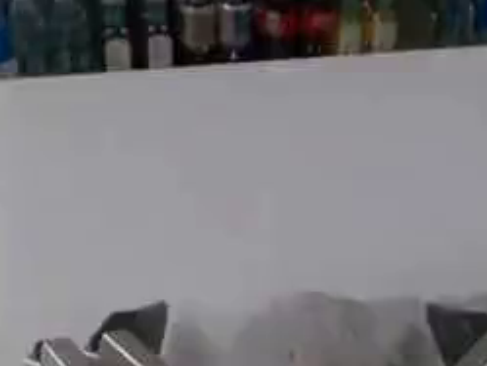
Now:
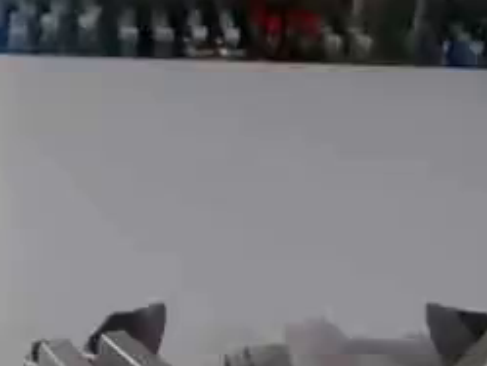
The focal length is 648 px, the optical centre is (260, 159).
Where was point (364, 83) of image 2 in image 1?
[469, 79]
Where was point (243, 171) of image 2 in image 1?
[346, 288]
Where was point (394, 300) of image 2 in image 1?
out of view
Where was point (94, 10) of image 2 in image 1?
out of view
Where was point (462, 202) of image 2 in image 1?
out of view
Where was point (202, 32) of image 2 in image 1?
out of view
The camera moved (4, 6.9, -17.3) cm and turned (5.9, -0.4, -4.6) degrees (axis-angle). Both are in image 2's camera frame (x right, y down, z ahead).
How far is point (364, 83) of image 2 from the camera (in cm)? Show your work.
In image 1: (469, 79)
Lens distortion: small
Corrected for the turn = (469, 79) rotated by (-5.9, 0.4, 4.6) degrees = (476, 163)
Shift in x = 476 - 364 = 112 px
Pixels from centre = 476 - 260 = 216 px
Depth = (focal length * move right - pixels from centre * move ahead) / shift = (648 * 4 - 216 * (-17.3)) / 112 = (2592 - (-3736.8)) / 112 = 6328.8 / 112 = 56.5 cm
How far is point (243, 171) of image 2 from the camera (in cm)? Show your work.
In image 1: (346, 288)
Lens distortion: small
Corrected for the turn = (346, 288) rotated by (-5.9, 0.4, 4.6) degrees = (339, 366)
Shift in y = 366 - 171 = 195 px
Pixels from centre = 366 - 159 = 207 px
Depth = (focal length * move down - pixels from centre * move ahead) / shift = (648 * 6.9 - 207 * (-17.3)) / 195 = (4471.2 - (-3581.1)) / 195 = 8052.3 / 195 = 41.3 cm
